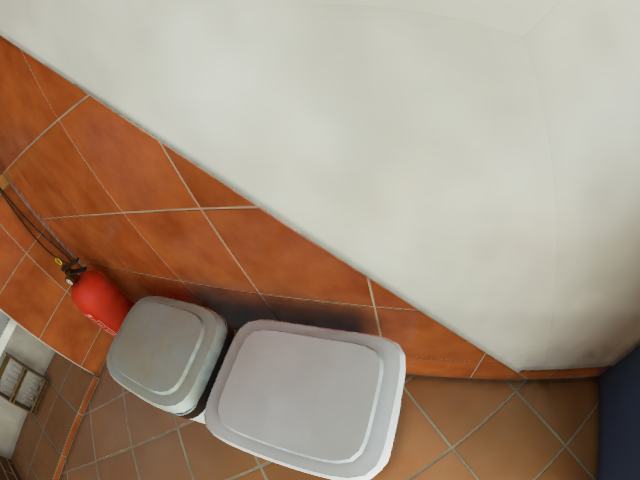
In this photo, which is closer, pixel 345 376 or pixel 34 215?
pixel 345 376

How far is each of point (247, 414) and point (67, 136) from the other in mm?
610

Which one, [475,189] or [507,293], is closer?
[475,189]

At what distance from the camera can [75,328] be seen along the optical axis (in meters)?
0.966

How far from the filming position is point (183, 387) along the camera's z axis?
1.651 ft

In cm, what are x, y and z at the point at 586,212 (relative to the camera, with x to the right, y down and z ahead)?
(32.4, -3.3, 26.3)

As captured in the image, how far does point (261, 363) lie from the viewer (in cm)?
49.8

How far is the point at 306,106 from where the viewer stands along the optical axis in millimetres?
286

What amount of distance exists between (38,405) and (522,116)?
2.098 metres

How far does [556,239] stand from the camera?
1.015ft

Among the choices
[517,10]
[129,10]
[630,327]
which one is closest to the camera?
[517,10]

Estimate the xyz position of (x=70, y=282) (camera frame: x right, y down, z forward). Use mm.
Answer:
(-790, 135, 717)

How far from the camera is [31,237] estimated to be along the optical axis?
787mm

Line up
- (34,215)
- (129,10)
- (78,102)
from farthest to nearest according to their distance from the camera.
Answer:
1. (34,215)
2. (78,102)
3. (129,10)

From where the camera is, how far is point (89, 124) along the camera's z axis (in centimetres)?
37.2

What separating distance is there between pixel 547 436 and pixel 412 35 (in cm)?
95.8

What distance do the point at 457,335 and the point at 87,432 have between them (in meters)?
1.478

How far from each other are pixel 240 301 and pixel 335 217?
411 millimetres

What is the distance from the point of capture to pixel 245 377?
0.486m

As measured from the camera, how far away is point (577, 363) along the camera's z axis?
544 mm

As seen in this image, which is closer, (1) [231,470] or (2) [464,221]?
(2) [464,221]

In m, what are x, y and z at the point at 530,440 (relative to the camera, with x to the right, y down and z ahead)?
(0.574, 0.547, 0.547)

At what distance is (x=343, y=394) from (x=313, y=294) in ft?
0.668
